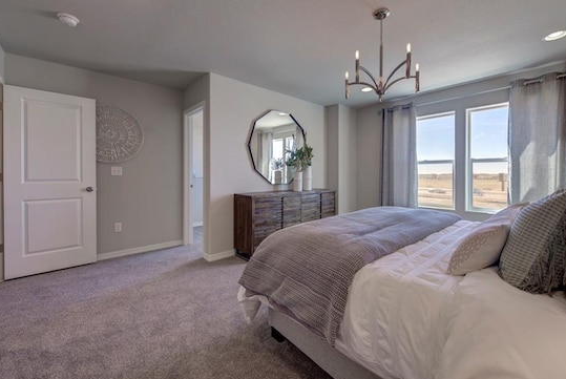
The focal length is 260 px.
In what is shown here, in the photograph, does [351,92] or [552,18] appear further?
[351,92]

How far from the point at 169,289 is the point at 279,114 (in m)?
2.79

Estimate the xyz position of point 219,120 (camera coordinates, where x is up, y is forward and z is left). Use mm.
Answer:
(916, 3382, 812)

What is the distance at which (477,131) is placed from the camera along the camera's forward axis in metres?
3.50

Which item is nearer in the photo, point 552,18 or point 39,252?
point 552,18

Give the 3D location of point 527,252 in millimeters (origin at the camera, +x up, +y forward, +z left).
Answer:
(-229, 899, -900)

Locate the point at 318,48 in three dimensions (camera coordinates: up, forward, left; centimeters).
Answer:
(144, 255, -37)

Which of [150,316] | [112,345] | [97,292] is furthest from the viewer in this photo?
[97,292]

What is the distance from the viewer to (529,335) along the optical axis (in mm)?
706

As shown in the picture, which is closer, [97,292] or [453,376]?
[453,376]

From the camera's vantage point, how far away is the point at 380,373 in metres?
1.07

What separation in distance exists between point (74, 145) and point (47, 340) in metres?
2.18

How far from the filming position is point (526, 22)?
1.99 m

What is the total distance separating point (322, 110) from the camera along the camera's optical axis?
4.70m

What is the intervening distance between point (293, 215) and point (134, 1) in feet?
9.16

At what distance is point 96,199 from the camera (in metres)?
3.32

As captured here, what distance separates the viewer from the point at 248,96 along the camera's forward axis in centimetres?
364

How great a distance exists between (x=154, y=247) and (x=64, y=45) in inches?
103

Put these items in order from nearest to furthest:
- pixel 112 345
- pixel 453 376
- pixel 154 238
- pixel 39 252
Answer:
pixel 453 376 → pixel 112 345 → pixel 39 252 → pixel 154 238

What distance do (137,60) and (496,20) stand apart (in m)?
3.52

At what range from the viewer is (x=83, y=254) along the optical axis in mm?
3227

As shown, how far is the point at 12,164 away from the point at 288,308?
3264 mm

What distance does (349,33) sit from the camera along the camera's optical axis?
223 cm
